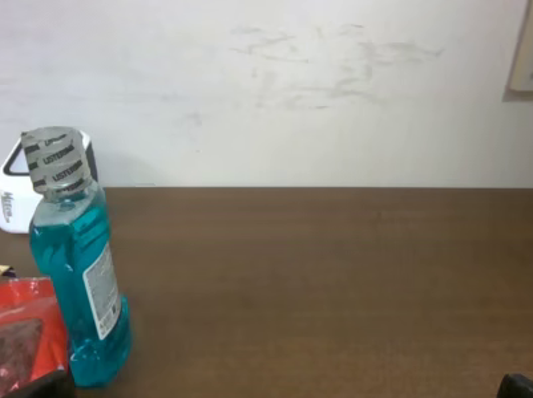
You're trying to reach the red snack packet. Move left or right? Answer in a sentence. For alignment with the red snack packet, the direction of travel is left.
if the hand moves 0.09 m straight ahead, does it still fall short of the red snack packet Yes
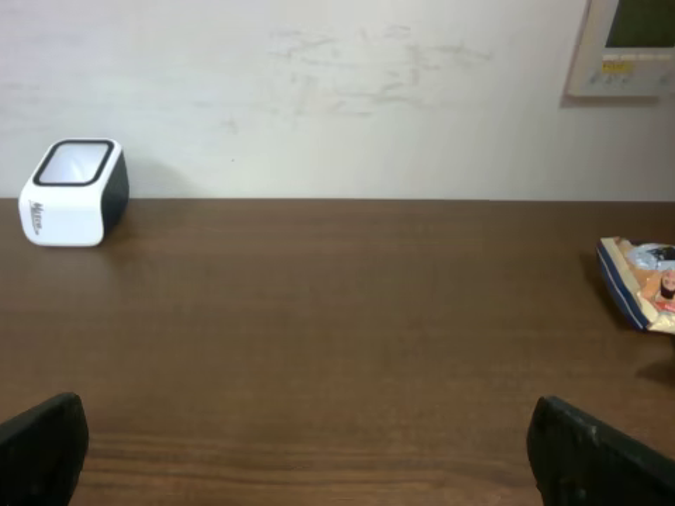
You're trying to reach the packet located at column 661, row 280. Move left or right? Answer in a sentence. For alignment with the packet located at column 661, row 280, the direction of travel is right.
if the hand moves 0.65 m straight ahead, does it still fall short of the packet located at column 661, row 280 No
